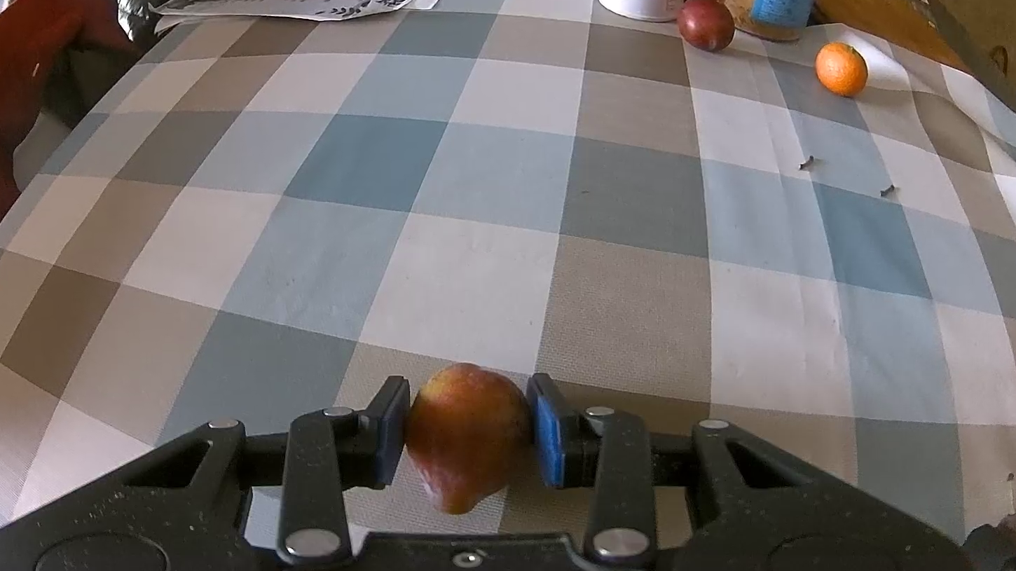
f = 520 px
Is the red-and-yellow pear's width under 50mm? (Y/N)
Answer: Y.
Depth of the dark red plum from the viewer in mm? Just the number.
Answer: 279
distance camera the red-and-yellow pear
Answer in mm. Just the number.
Answer: 128
I want to know how far the small orange is from the camera. Answer in mm. Just the number.
Answer: 257
